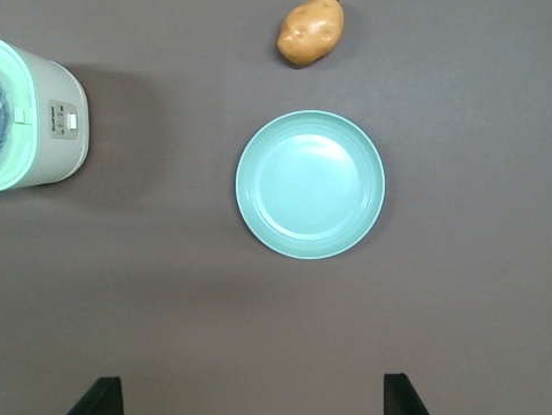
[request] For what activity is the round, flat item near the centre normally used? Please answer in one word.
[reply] Dining
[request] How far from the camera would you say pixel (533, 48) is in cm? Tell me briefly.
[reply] About 57.4 cm from the camera.
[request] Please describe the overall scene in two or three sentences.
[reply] A plain grey-brown surface is seen from above, with a round turquoise plate near the centre and a yellowish-brown, potato-like item at the top edge. Part of a white appliance with a pale green interior and a small control panel is visible on the left. Two dark gripper tips appear along the bottom edge.
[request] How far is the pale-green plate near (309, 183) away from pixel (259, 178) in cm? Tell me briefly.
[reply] roughly 6.9 cm
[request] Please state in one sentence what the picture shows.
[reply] The picture shows a turquoise plate, a potato-like item and part of a white appliance on a plain grey-brown surface, viewed from above.
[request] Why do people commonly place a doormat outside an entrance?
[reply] To wipe dirty shoes
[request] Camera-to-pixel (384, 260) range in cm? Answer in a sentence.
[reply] It's about 61.7 cm away.
